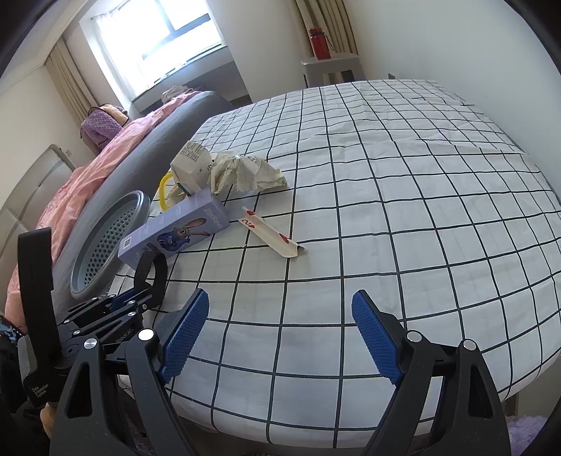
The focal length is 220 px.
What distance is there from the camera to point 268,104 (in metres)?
0.499

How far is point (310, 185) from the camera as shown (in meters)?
0.243

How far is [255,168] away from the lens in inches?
8.52

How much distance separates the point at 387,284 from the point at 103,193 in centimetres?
71.3

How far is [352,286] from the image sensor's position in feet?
0.517

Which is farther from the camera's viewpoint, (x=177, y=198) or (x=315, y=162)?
(x=177, y=198)

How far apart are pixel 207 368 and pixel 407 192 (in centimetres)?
25.3

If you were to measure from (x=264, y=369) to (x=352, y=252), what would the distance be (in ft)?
0.389

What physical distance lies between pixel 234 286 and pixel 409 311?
0.492 ft

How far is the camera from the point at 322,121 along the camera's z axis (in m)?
0.343

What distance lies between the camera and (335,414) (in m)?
0.101

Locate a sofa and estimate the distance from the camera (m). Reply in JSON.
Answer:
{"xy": [140, 164], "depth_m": 0.567}

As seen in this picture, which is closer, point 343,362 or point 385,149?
point 343,362

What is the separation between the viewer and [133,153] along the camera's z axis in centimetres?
60.1

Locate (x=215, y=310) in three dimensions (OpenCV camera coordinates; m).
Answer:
(-0.060, 0.069, 0.182)

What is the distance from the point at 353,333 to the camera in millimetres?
135

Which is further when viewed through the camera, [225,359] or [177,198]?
[177,198]

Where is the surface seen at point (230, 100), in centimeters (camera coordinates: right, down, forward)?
(-58.2, -153.2, 207.6)
